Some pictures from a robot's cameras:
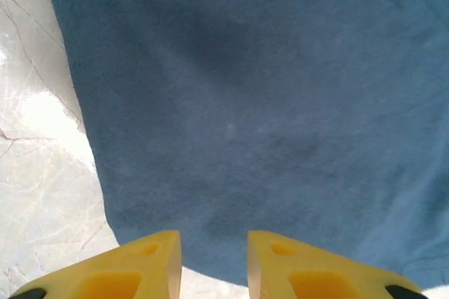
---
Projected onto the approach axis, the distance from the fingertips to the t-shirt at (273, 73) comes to 4.8 cm.
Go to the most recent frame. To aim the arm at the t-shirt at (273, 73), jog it 2.0 cm right and 3.0 cm up.
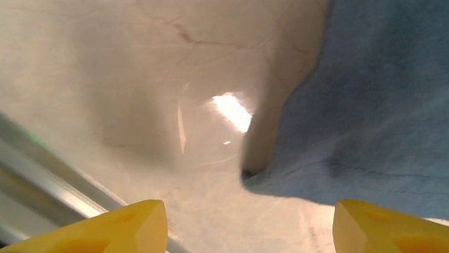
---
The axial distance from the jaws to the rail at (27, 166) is 1.4 cm.
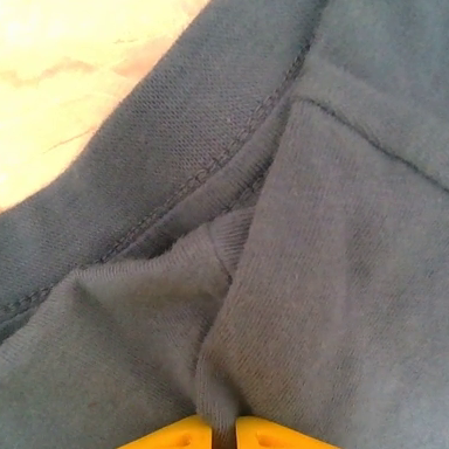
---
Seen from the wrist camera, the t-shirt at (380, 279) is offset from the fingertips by 3.0 cm right.
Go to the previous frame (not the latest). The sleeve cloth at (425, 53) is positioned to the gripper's right.
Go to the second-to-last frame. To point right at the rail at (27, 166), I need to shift 6.7 cm left and 0.6 cm up.
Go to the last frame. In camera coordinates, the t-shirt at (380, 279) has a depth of 8.9 cm.
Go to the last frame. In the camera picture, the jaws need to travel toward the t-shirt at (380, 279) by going up.
